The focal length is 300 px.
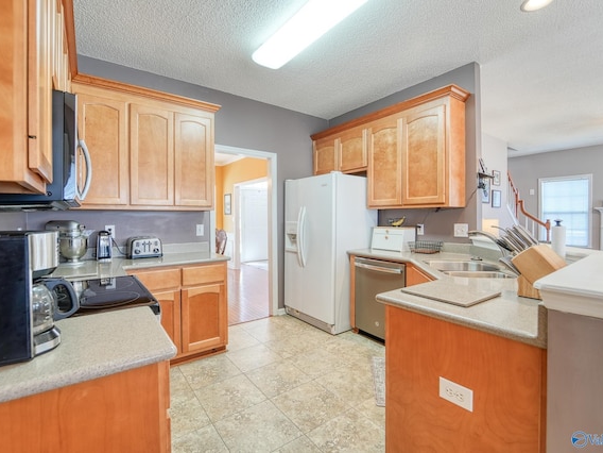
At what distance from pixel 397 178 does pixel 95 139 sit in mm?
2718

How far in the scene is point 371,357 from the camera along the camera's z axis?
8.73 feet

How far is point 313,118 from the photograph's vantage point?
13.5ft

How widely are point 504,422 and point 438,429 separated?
0.25m

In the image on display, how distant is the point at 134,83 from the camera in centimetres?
278

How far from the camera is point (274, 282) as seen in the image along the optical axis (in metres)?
3.73

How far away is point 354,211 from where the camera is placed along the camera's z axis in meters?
3.31

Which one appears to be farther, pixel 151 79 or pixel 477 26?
pixel 151 79

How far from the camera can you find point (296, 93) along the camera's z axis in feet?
11.0

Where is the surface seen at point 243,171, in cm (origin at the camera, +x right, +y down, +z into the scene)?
(-131, -124, 675)

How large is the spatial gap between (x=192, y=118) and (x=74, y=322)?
86.5 inches

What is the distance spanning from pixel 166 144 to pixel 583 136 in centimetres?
680

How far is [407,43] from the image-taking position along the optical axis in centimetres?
244

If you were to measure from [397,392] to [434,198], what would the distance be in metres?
1.96

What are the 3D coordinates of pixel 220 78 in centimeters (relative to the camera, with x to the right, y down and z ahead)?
(-82, -149, 299)

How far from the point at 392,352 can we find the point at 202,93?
3.06 metres

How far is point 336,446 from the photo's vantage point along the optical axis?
1.64 meters

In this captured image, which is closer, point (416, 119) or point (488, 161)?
point (416, 119)

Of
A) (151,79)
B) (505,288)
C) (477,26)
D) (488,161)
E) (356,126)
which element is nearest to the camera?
(505,288)

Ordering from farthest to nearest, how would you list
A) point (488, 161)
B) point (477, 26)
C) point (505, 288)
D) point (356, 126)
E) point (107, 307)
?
point (488, 161) → point (356, 126) → point (477, 26) → point (505, 288) → point (107, 307)

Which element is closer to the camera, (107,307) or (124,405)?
(124,405)

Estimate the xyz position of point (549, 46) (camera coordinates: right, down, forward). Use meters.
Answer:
(2.06, -1.50, 2.57)

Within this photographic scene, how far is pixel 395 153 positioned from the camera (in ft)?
10.1
